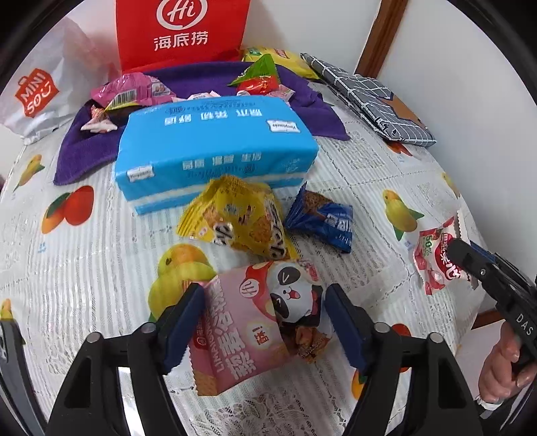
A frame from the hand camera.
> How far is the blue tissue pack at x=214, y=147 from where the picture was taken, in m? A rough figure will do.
0.13 m
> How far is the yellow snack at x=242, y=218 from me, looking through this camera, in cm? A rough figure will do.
12 cm
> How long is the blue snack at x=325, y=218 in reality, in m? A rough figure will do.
0.06 m
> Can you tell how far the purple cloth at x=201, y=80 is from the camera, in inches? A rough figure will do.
11 in
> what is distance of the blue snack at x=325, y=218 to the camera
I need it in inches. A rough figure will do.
6 in
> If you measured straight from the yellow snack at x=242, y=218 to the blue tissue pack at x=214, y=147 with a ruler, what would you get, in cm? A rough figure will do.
5 cm
